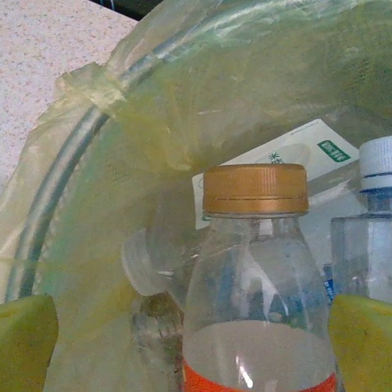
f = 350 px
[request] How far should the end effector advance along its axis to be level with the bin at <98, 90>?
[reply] Something like 0.056 metres.
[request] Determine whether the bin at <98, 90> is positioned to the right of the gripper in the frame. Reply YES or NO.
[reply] NO.
